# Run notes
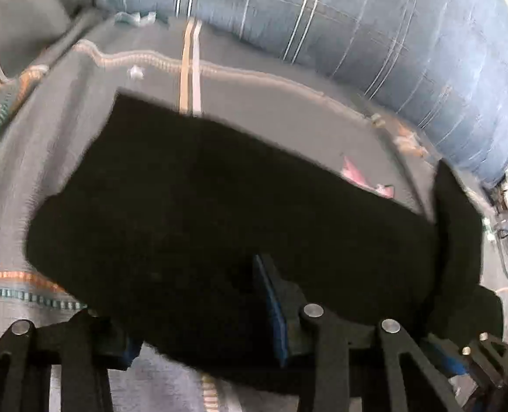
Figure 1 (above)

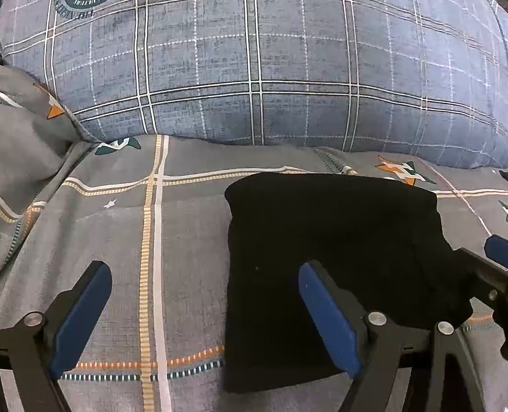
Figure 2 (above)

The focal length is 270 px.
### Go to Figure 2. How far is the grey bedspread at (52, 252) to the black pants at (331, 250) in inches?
The black pants at (331, 250) lie at a distance from the grey bedspread at (52, 252) of about 9 inches.

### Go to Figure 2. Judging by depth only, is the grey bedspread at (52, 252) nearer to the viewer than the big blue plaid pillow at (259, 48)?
yes

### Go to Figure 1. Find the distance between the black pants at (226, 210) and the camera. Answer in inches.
The distance between the lens and the black pants at (226, 210) is 6 inches.

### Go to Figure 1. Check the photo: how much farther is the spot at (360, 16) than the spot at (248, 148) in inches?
The depth gap between the spot at (248, 148) and the farther spot at (360, 16) is 4 inches.

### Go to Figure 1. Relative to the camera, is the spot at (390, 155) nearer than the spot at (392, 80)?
yes

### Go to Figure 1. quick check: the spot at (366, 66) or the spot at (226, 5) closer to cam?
Of the two, the spot at (366, 66) and the spot at (226, 5), the one nearest the camera is the spot at (226, 5).

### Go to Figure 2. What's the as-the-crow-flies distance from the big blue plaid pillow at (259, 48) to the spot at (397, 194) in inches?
A string stretched from the big blue plaid pillow at (259, 48) to the spot at (397, 194) would measure 11 inches.

